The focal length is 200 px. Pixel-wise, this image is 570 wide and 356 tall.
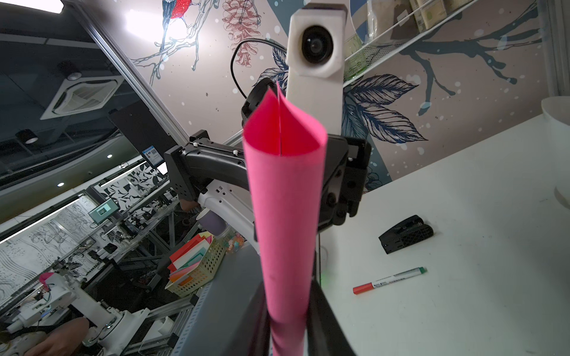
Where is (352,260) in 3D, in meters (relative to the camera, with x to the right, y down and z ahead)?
(0.165, 0.195, 0.494)

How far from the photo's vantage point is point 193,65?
64.3 centimetres

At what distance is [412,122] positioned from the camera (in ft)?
2.064

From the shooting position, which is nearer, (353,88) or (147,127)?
(353,88)

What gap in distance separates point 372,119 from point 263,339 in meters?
0.679

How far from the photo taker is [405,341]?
320mm

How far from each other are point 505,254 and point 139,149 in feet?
3.506

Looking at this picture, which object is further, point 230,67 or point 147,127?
point 147,127

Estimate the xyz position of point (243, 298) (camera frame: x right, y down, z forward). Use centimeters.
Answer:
(-13.0, 34.9, 60.8)

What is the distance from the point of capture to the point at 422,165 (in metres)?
0.677

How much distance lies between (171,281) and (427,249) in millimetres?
870

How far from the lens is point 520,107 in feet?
1.869

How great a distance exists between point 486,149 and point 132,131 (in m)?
1.145

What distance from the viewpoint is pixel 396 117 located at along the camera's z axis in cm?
63.1

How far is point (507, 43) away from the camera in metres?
0.518

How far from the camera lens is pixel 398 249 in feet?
1.456

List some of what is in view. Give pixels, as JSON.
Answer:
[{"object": "paper", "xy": [285, 200]}]

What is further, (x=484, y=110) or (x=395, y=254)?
(x=484, y=110)
